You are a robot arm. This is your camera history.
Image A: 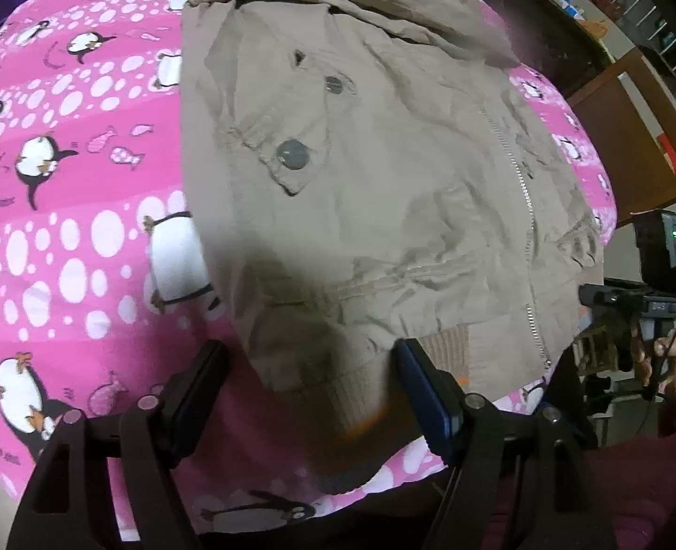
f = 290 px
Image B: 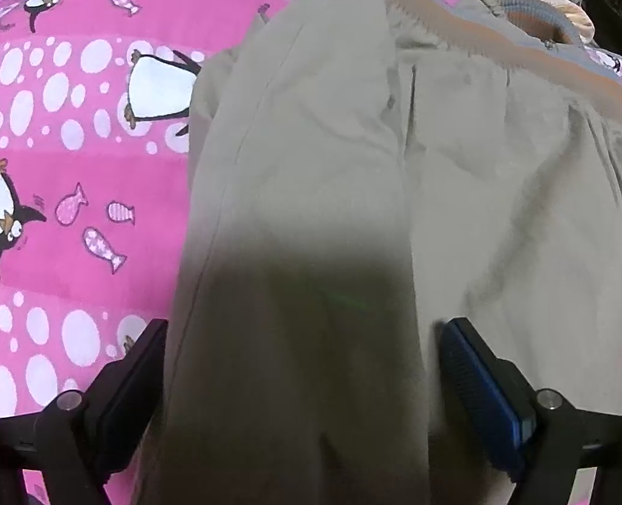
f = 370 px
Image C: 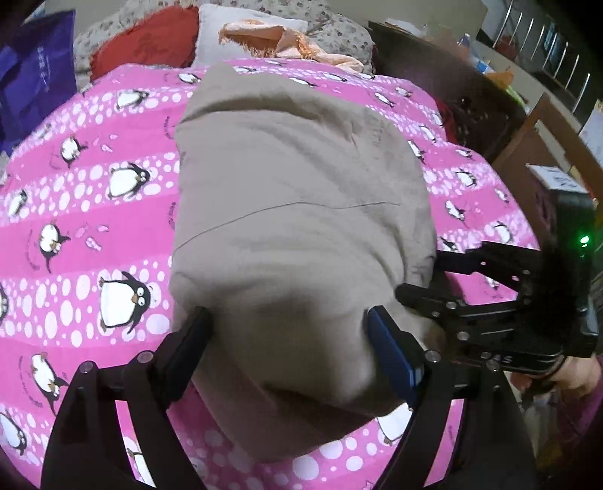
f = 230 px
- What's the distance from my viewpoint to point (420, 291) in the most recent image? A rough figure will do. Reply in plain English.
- Maybe 14 cm.
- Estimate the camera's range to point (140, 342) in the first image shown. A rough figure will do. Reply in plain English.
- Its depth is about 10 cm.
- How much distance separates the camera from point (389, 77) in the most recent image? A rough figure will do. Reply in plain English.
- Roughly 51 cm.
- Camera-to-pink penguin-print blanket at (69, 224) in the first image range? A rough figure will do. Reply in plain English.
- Close to 9 cm.
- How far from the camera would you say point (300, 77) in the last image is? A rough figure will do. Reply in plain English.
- Maybe 35 cm.
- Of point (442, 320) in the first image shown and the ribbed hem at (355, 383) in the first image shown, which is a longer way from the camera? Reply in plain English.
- I think point (442, 320) in the first image shown.
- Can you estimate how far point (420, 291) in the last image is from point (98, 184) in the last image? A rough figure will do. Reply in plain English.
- I get 32 cm.
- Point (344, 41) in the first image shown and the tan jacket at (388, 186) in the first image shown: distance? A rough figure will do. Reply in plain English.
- Roughly 15 cm in a straight line.
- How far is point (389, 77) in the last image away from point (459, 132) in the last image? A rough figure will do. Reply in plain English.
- I get 39 cm.
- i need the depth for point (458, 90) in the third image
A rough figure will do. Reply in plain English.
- Close to 57 cm.
